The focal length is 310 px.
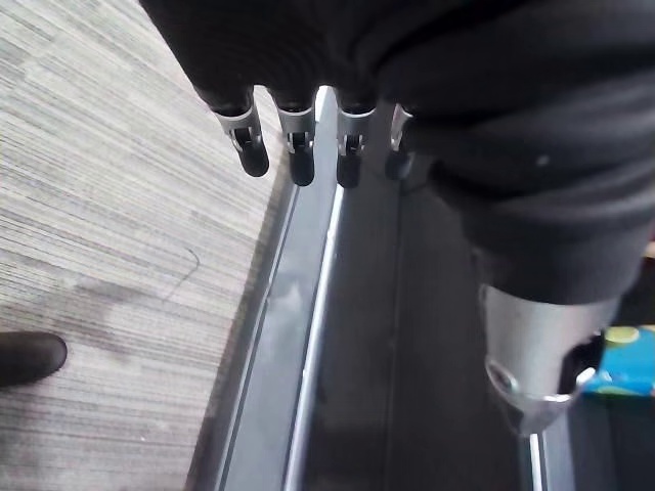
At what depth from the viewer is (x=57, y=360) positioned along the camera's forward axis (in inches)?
17.03

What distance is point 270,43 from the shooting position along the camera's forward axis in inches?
2.79

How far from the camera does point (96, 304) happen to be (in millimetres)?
489

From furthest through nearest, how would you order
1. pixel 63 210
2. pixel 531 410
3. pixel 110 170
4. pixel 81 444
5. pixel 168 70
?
pixel 168 70, pixel 110 170, pixel 63 210, pixel 81 444, pixel 531 410

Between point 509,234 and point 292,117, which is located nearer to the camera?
point 509,234

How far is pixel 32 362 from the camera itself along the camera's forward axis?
0.400 m

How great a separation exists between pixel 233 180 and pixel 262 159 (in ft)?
1.876

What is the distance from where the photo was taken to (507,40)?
44mm

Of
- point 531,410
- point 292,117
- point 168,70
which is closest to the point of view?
point 531,410

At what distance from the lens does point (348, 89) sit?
3.70 inches

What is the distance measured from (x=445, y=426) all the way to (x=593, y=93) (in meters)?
0.590

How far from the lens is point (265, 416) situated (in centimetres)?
48.5

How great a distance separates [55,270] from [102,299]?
0.075 m

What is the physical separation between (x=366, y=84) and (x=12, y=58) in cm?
71.0

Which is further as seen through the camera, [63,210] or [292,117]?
[63,210]

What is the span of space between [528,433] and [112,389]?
577mm

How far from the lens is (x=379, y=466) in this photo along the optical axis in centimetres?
58.5

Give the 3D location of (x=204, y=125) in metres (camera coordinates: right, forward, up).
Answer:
(-0.283, 0.665, 0.276)

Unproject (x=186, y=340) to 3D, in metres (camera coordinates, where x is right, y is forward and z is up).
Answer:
(-0.269, 0.559, -0.155)

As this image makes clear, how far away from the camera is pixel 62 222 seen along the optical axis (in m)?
0.485

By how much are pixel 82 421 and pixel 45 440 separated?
0.144 feet

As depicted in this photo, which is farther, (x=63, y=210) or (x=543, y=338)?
(x=63, y=210)

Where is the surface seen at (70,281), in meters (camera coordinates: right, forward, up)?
(-0.408, 0.475, -0.042)
